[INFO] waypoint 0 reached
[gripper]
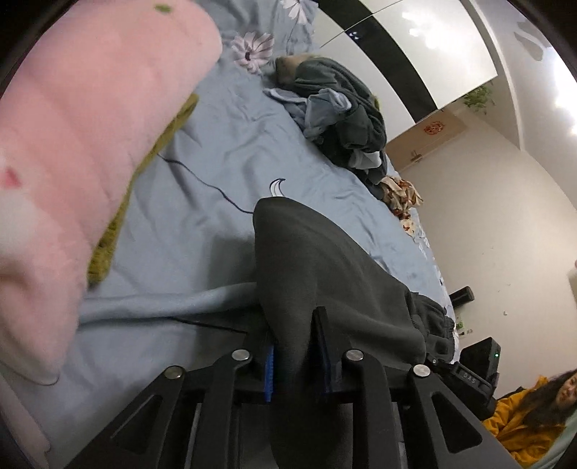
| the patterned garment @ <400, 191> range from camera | 60.2 cm |
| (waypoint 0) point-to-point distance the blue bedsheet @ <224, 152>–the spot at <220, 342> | 18.6 cm |
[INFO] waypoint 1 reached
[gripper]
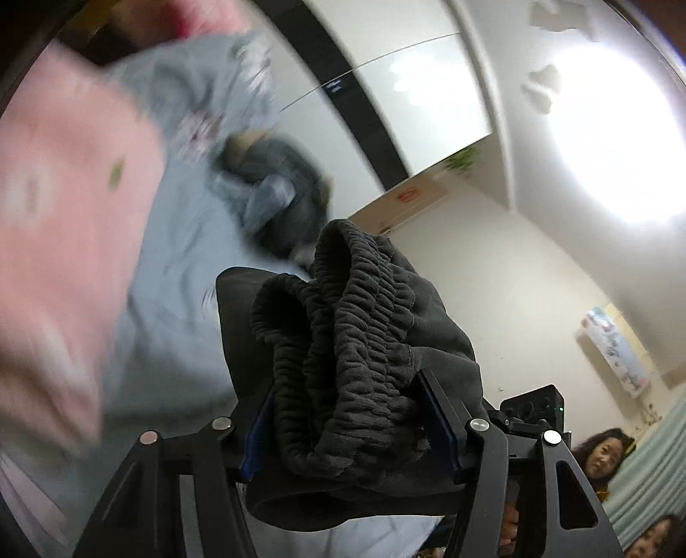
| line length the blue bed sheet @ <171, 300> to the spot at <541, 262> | 278.7 cm |
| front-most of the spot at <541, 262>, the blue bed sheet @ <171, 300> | the blue bed sheet @ <171, 300> |
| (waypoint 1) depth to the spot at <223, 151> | 51.8 cm |
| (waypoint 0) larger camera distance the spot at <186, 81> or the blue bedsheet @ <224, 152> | the blue bedsheet @ <224, 152> |
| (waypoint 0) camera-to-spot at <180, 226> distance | 14.0 cm |
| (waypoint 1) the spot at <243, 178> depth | 48.9 cm |
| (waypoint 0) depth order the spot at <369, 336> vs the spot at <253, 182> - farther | the spot at <253, 182> |
